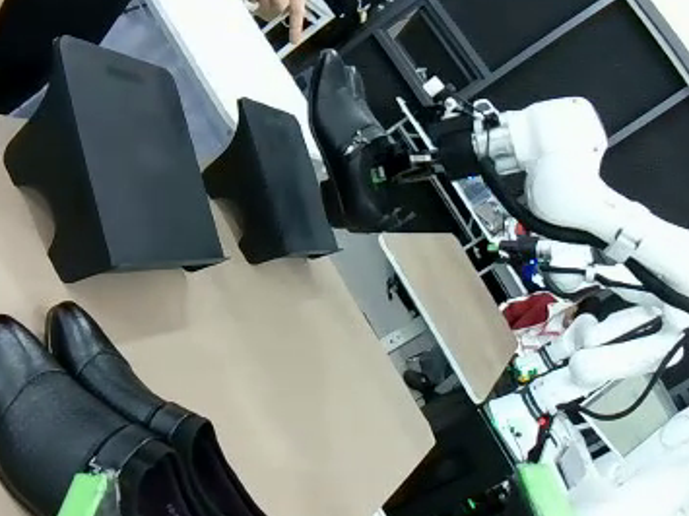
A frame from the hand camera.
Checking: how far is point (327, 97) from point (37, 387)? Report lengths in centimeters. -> 66.2 cm.
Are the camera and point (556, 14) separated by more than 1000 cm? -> No.
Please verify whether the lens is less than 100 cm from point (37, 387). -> Yes.
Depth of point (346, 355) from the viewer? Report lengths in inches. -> 43.7 in.
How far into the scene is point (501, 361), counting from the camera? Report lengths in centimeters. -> 246.1 cm.
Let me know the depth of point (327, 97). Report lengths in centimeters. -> 101.6 cm.
